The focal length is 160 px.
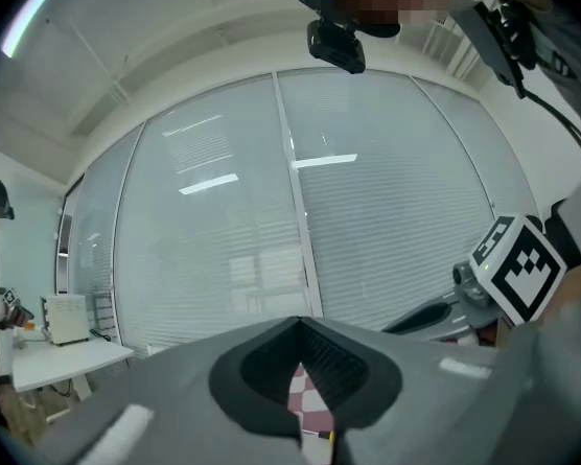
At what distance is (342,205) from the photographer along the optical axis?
1.832 ft

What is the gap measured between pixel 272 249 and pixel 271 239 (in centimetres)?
3.4

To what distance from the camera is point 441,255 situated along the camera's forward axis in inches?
18.52

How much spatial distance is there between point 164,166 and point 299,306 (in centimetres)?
94.9

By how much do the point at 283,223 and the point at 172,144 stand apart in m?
0.82

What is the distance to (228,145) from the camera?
2.193 feet

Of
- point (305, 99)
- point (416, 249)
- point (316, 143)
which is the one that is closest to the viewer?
point (416, 249)

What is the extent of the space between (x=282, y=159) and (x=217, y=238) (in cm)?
40.9

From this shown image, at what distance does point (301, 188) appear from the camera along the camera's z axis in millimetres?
585

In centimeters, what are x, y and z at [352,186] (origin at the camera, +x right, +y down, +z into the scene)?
(23.8, -17.9, 56.9)

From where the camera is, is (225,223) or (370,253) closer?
(370,253)

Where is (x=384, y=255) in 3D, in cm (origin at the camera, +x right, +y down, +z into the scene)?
(33.2, 8.1, 50.4)

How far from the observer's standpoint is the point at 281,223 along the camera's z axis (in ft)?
1.84

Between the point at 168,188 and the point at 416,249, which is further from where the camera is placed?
the point at 168,188

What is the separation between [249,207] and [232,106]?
67.7cm

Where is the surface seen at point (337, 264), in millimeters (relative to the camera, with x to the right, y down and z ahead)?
(158, 111, 516)

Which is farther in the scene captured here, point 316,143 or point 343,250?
point 316,143

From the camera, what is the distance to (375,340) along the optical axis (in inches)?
2.47

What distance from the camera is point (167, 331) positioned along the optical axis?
50.1 cm

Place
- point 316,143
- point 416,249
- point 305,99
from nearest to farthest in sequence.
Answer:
point 416,249 → point 316,143 → point 305,99

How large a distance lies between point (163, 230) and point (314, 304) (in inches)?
27.65

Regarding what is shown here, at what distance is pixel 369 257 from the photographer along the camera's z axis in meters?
0.51

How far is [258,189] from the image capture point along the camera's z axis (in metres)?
0.60
